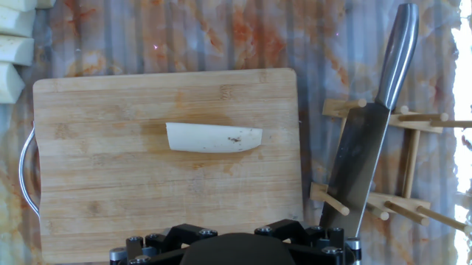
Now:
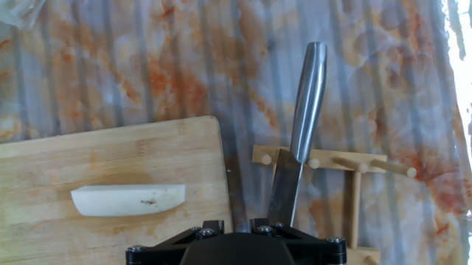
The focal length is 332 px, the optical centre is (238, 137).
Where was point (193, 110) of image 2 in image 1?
[271, 63]
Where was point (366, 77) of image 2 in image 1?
[431, 47]
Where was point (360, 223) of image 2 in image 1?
[413, 177]
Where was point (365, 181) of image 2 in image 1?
[421, 140]
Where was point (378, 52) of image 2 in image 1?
[443, 25]
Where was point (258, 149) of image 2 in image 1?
[330, 103]
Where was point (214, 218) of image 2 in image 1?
[286, 162]
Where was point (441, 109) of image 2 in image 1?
out of view
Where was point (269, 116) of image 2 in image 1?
[341, 74]
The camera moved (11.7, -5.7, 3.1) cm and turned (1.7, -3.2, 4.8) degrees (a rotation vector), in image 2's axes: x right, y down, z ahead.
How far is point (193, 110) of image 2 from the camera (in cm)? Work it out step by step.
In image 1: (271, 63)
Lens distortion: small
Corrected for the turn = (271, 63) rotated by (-1.7, 3.2, -4.8) degrees = (284, 70)
Parallax in x = 284 - 193 = 91 px
Pixels from centre = 284 - 238 = 46 px
Depth = (focal length * move right - pixels from centre * move ahead) / parallax = (332 * 11.7 - 46 * 3.1) / 91 = (3884.4 - 142.6) / 91 = 3741.8 / 91 = 41.1 cm
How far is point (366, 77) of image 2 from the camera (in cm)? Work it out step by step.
In image 1: (431, 47)
Lens distortion: small
Corrected for the turn = (431, 47) rotated by (-1.7, 3.2, -4.8) degrees = (447, 38)
Parallax in x = 447 - 366 = 81 px
Pixels from centre = 447 - 238 = 209 px
Depth = (focal length * move right - pixels from centre * move ahead) / parallax = (332 * 11.7 - 209 * 3.1) / 81 = (3884.4 - 647.9) / 81 = 3236.5 / 81 = 40.0 cm
